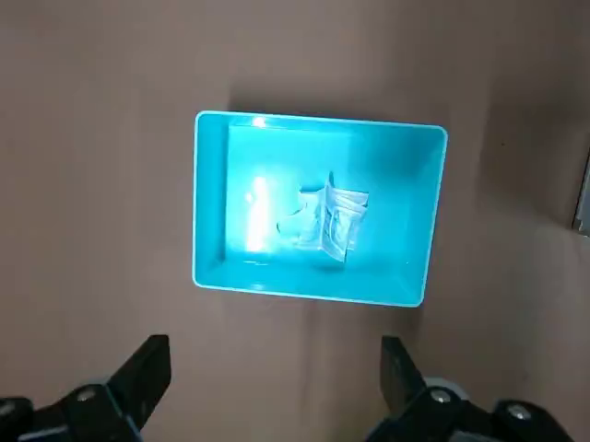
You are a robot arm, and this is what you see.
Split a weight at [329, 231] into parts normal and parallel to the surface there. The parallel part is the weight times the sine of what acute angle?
4 deg.
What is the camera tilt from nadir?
11 deg.
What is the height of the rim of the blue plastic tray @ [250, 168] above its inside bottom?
3.7 in.
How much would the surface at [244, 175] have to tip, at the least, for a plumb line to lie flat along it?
90 deg.
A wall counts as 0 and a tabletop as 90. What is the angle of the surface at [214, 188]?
7 deg.
